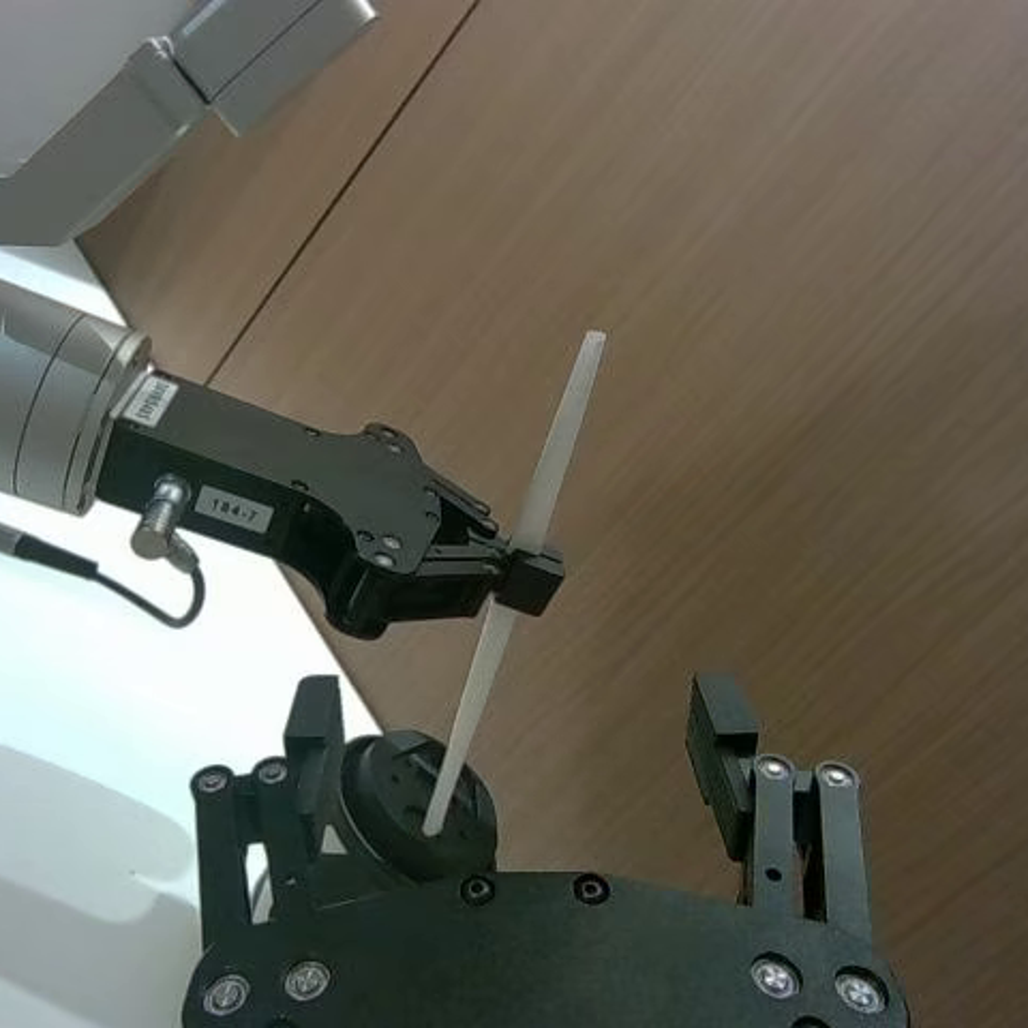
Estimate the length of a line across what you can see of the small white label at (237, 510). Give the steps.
Physical size ≈ 2.1 cm
Opposite edges: (197, 497), (268, 521)
Apparent size = √((268 − 197)² + (521 − 497)²) = 75 px
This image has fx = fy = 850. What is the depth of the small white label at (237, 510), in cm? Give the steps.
Depth = focal length × physical size ÷ apparent size = 850 × 2.1 ÷ 75 = 23.8 cm
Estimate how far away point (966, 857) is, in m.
0.391
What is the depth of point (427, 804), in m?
0.364
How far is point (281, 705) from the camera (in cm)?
53.5
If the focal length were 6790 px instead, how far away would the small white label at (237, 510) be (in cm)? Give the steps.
Depth = focal length × physical size ÷ apparent size = 6790 × 2.1 ÷ 75 = 190.1 cm
